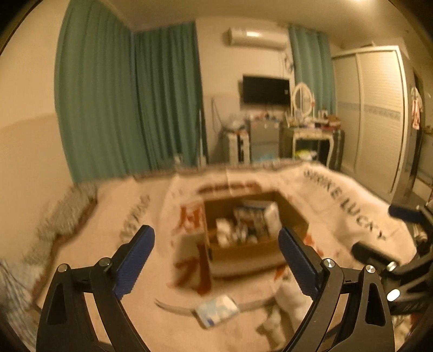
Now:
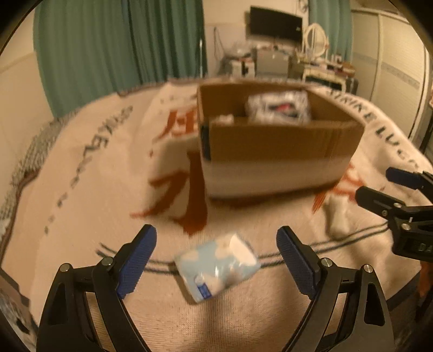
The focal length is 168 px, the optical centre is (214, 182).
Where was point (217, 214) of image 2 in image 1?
[217, 285]
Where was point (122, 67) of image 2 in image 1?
[131, 136]
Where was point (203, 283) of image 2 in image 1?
[210, 318]
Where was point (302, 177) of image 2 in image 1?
[264, 263]
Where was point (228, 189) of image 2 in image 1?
[221, 273]
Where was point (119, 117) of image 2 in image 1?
[140, 205]
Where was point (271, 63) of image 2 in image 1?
[264, 133]
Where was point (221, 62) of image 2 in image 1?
[219, 135]
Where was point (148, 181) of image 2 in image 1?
[173, 264]
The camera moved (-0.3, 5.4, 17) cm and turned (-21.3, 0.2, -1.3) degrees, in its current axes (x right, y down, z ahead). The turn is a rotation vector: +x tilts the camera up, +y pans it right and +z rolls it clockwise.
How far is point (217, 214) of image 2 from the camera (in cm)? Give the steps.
Same point in image 1: (217, 285)
Lens distortion: too large to triangulate
Depth by eye ~ 20.3 cm
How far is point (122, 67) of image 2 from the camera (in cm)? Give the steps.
Same point in image 1: (131, 136)
Lens distortion: too large to triangulate
Depth by eye ~ 128.0 cm
